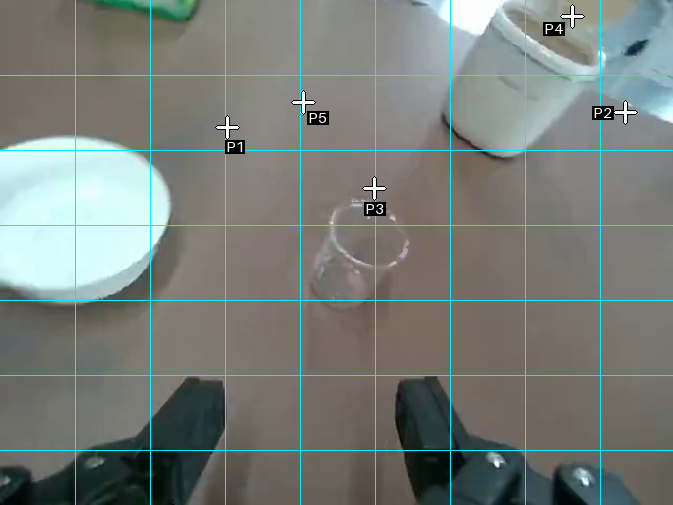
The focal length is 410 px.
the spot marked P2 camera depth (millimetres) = 720
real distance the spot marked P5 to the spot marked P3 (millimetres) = 135
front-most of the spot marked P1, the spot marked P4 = spot marked P1
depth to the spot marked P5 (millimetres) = 454
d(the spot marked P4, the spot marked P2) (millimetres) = 354
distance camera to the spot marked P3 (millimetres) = 414
